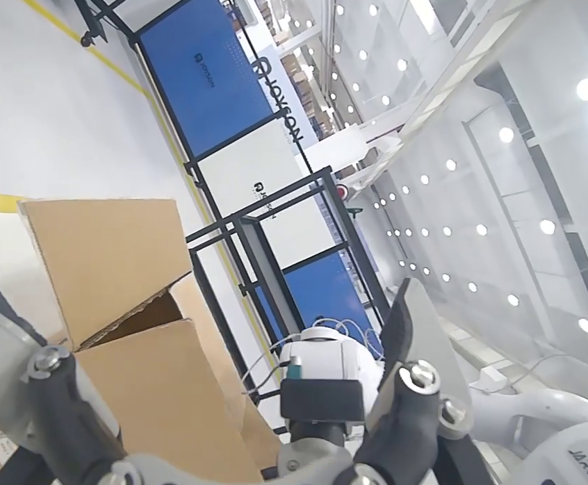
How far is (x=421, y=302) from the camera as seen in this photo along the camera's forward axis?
122mm

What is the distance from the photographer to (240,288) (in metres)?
3.38

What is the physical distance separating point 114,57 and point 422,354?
3632mm

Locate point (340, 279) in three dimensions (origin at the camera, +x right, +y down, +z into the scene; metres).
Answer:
(0.431, 0.348, 3.191)

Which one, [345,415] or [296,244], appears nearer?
[345,415]

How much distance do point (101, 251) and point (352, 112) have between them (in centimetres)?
593.5

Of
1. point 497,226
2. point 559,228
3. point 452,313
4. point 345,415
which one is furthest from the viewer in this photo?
point 452,313

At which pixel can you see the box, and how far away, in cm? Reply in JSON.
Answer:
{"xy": [125, 283], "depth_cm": 31.4}

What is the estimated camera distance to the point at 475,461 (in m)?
0.08

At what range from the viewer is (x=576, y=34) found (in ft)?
9.91

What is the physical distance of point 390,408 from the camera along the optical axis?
0.273 feet

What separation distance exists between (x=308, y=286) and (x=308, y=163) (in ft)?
3.82

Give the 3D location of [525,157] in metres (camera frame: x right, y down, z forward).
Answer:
(2.709, -0.994, 4.320)

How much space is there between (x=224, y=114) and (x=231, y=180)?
2.154 ft

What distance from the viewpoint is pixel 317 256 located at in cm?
319.8

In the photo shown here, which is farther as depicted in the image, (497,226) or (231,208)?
(497,226)

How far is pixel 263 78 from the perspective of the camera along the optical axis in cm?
329.3

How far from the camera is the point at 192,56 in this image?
3389 millimetres
